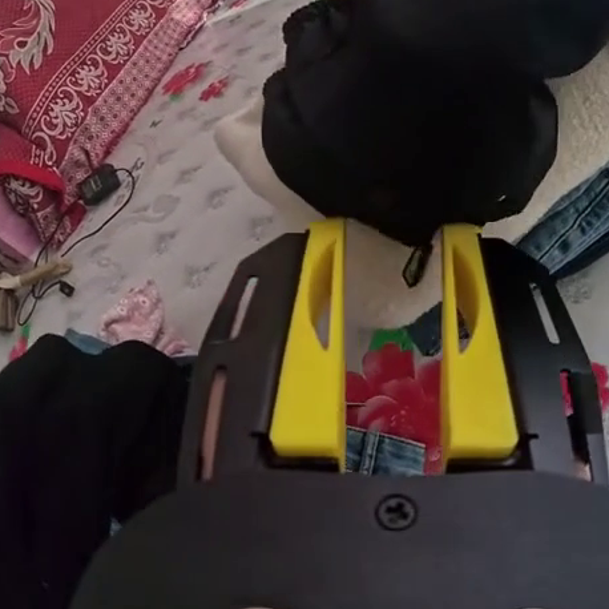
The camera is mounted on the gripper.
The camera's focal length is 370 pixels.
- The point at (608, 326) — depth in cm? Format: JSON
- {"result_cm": 24.6}
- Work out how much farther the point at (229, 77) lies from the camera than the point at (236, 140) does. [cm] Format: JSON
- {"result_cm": 44.7}
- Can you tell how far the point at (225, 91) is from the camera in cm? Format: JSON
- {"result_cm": 66.1}
